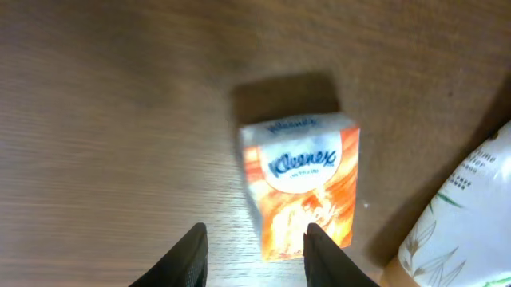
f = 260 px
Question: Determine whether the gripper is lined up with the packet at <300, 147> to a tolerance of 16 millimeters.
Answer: No

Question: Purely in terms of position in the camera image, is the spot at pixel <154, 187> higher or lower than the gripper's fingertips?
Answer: Higher

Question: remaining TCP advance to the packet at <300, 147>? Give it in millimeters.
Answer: 28 millimeters

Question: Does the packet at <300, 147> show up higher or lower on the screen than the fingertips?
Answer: Higher

